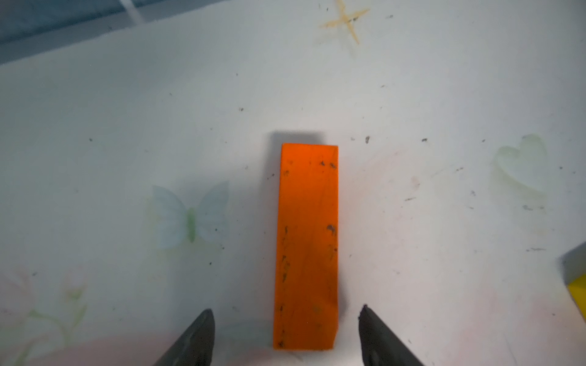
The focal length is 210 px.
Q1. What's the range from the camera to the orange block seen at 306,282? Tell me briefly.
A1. The estimated depth of the orange block seen at 306,282 from the camera is 9.1 cm.

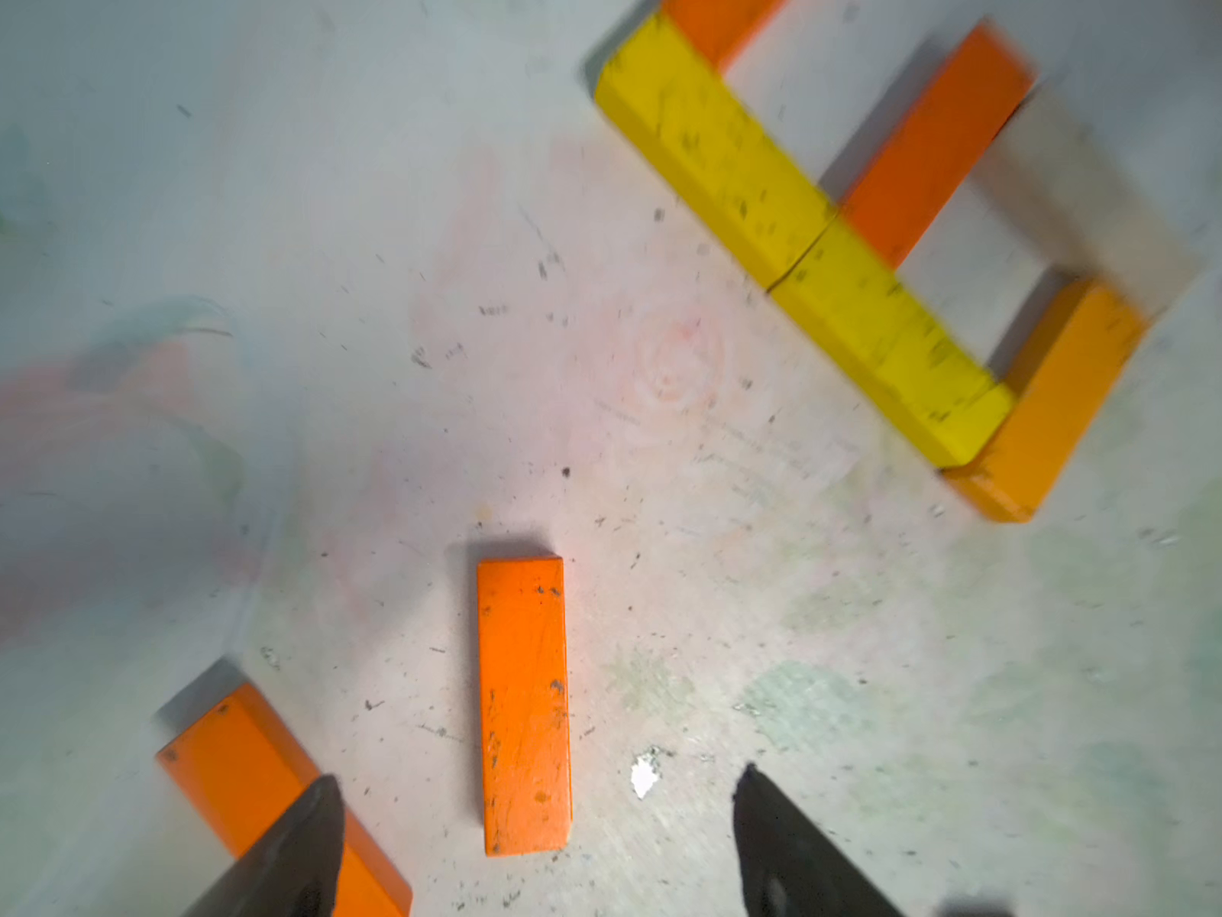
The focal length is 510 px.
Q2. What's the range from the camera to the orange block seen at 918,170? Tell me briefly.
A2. The estimated depth of the orange block seen at 918,170 from the camera is 17.5 cm.

